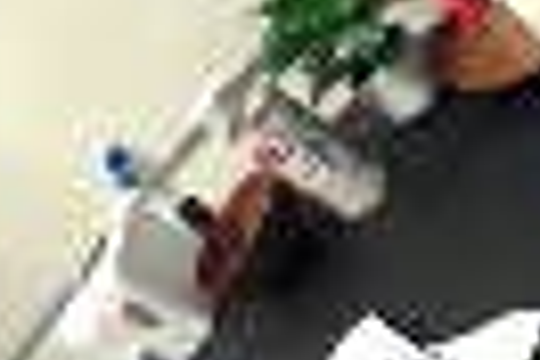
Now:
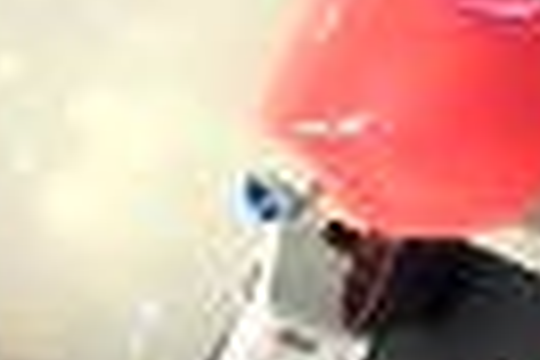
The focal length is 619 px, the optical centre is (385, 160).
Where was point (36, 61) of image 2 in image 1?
out of view
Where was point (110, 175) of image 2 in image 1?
out of view
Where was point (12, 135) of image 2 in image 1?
out of view
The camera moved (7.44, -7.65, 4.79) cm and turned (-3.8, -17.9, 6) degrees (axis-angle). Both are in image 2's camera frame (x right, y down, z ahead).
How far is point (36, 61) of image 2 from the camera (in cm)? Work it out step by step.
Match in image 1: out of view, so can't triangulate
Depth by eye ≈ 100.8 cm
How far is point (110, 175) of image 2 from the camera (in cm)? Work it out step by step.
Match in image 1: out of view, so can't triangulate
Depth by eye ≈ 120.8 cm
